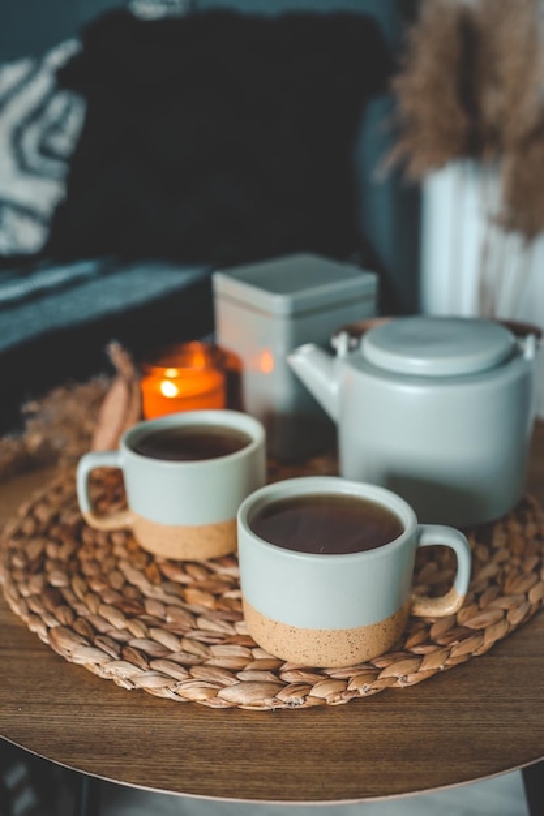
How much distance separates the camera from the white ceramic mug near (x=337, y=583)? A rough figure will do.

Close to 69cm.

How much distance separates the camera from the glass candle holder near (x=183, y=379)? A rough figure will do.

Close to 93cm.

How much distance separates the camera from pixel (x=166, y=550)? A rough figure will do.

Close to 82cm.

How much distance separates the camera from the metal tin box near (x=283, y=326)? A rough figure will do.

Close to 93cm.

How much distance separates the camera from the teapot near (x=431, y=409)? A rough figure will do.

Close to 80cm.

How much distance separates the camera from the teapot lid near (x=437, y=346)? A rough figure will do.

Close to 82cm.

